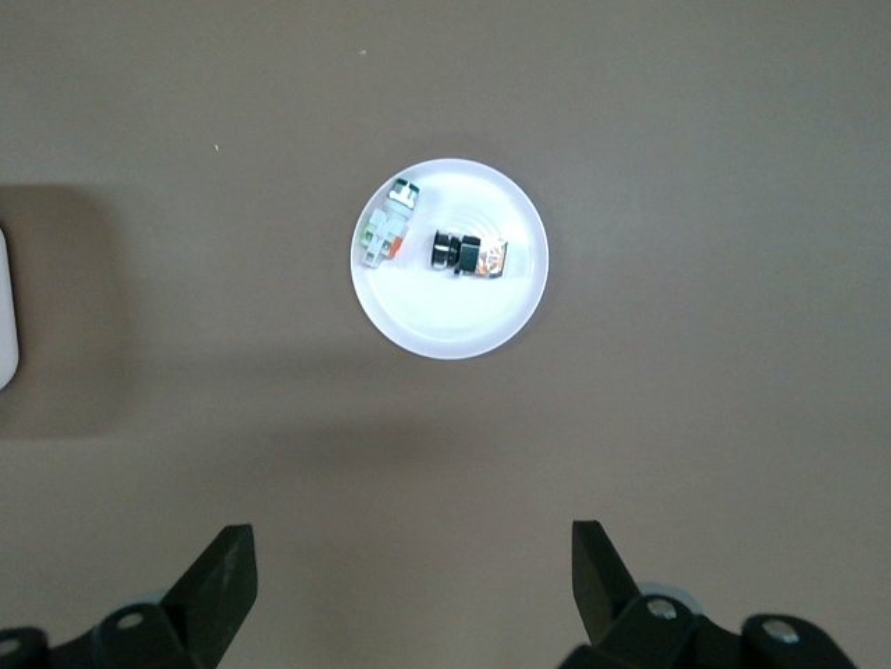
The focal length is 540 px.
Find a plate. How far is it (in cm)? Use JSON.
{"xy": [443, 314], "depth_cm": 51.8}
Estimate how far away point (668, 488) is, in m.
0.53
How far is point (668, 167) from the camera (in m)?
0.50
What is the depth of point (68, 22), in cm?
51.0
